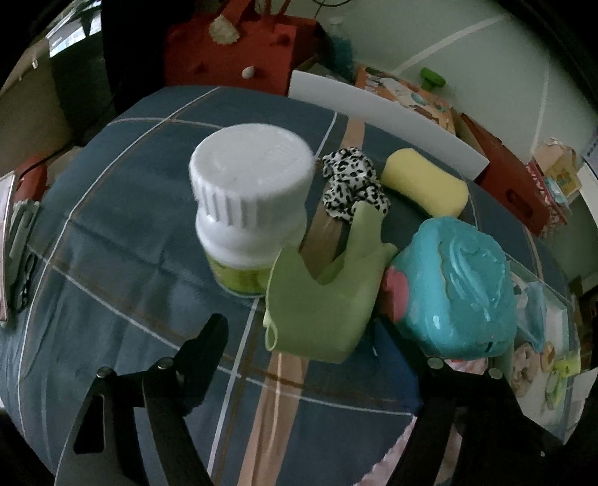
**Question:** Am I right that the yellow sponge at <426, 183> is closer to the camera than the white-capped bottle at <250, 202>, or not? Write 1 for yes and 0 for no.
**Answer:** 0

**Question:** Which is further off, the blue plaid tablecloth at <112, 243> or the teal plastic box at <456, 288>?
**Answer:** The blue plaid tablecloth sits farther back.

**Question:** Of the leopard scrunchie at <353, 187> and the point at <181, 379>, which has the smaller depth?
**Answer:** The point at <181, 379>, it seems.

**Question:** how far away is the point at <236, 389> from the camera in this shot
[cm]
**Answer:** Looks like 12.5 cm.

